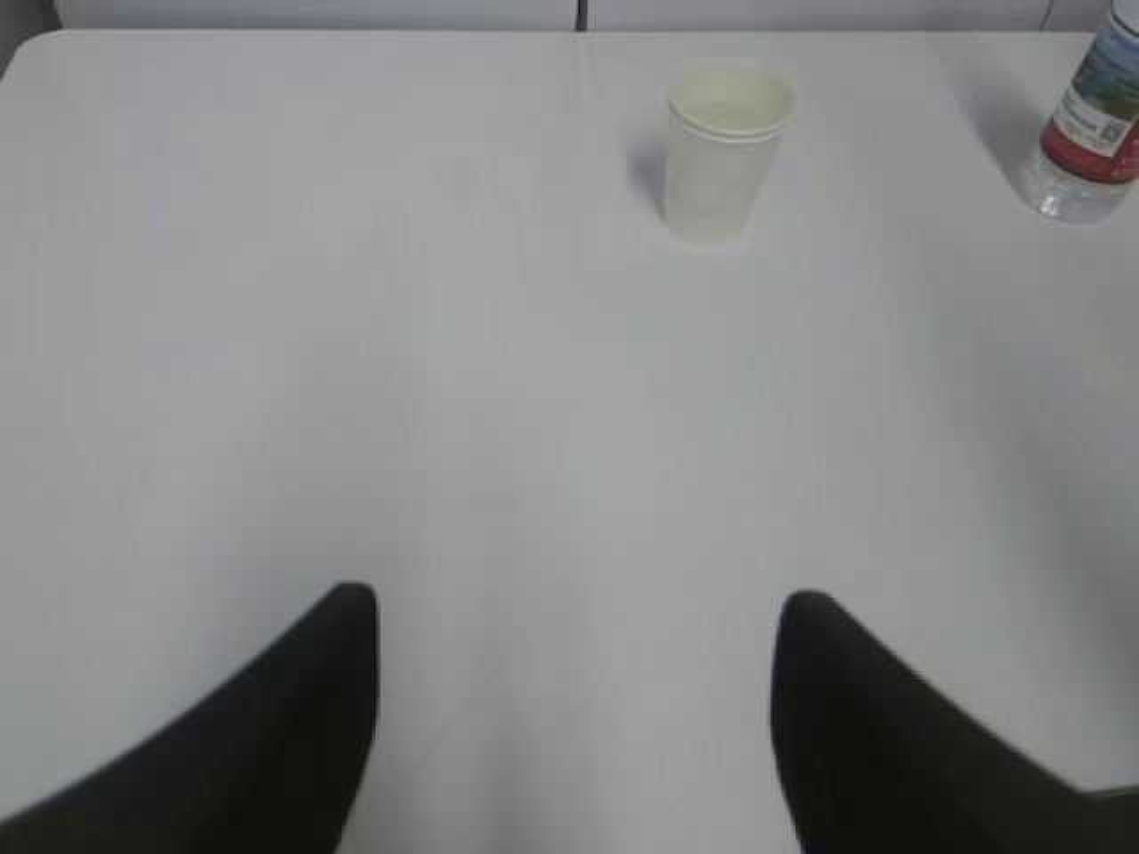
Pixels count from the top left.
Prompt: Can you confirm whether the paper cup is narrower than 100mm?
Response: Yes

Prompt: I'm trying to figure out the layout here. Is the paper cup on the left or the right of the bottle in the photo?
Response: left

